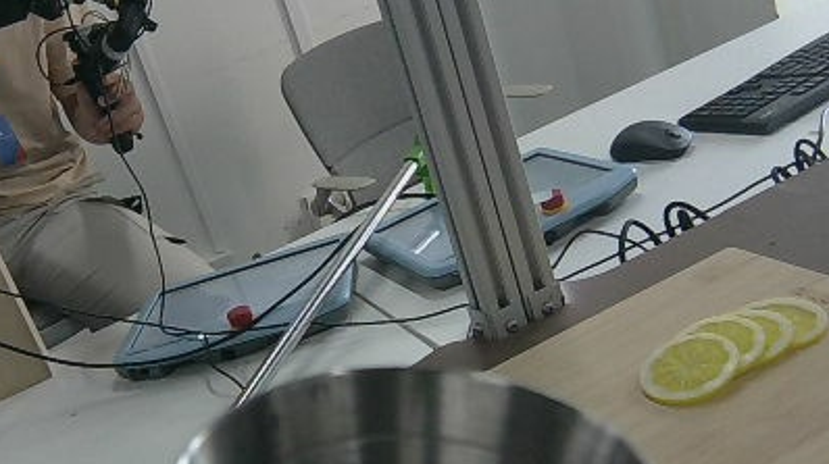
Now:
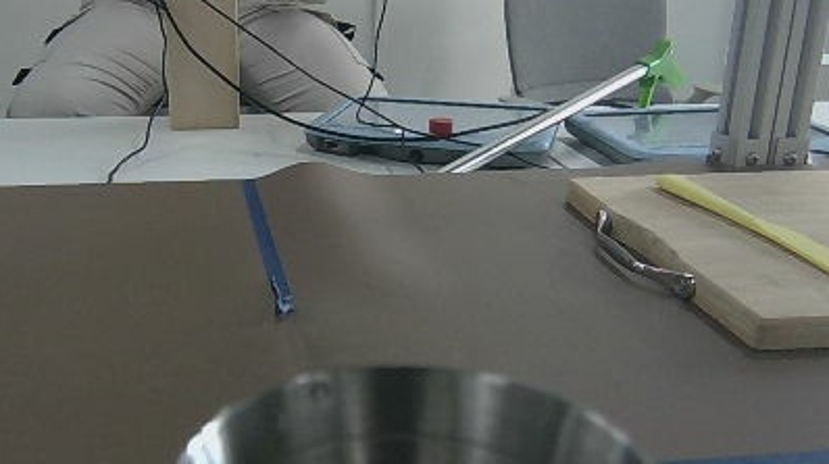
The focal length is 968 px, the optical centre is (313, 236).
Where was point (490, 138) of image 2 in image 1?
[293, 309]
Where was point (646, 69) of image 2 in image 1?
[416, 163]
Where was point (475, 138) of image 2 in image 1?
[280, 314]
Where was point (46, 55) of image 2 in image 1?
out of view
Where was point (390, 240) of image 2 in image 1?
out of view
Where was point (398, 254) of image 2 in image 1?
out of view
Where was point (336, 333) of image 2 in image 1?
out of view
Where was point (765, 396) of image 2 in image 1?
out of view
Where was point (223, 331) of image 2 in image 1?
out of view
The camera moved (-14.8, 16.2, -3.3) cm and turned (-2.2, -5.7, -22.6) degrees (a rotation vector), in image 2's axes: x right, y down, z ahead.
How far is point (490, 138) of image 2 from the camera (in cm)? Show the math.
Match in image 1: (293, 309)
Lens distortion: small
Without the rotation = (293, 309) rotated by (2.2, 5.7, 22.6) degrees = (368, 278)
Disparity in y = 278 - 138 = 140 px
Pixels from centre = 278 - 236 = 42 px
Depth = (focal length * move down - pixels from centre * move ahead) / disparity = (968 * 16.2 - 42 * (-3.3)) / 140 = (15681.6 - (-138.6)) / 140 = 15820.2 / 140 = 113.0 cm
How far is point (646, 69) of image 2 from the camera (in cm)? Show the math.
Match in image 1: (416, 163)
Lens distortion: small
Without the rotation = (416, 163) rotated by (2.2, 5.7, 22.6) degrees = (541, 190)
Disparity in y = 190 - 69 = 121 px
Pixels from centre = 190 - 236 = -46 px
Depth = (focal length * move down - pixels from centre * move ahead) / disparity = (968 * 16.2 - (-46) * (-3.3)) / 121 = (15681.6 - 151.8) / 121 = 15529.8 / 121 = 128.3 cm
